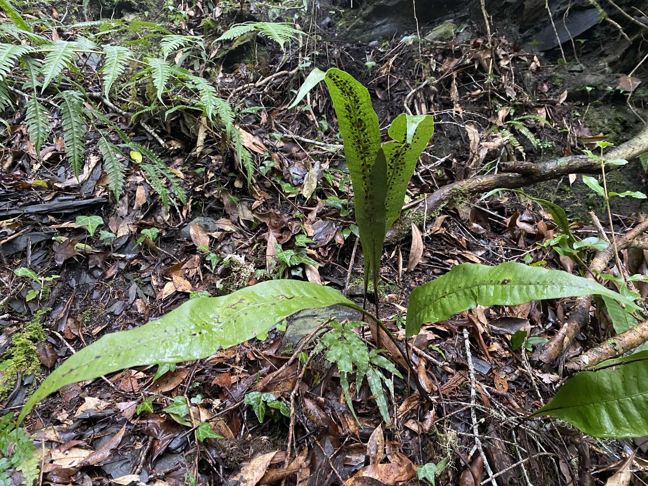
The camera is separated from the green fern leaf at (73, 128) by 0.485 m.
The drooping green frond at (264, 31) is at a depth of 0.695 m.
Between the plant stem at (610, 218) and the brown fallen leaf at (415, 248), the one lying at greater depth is the brown fallen leaf.
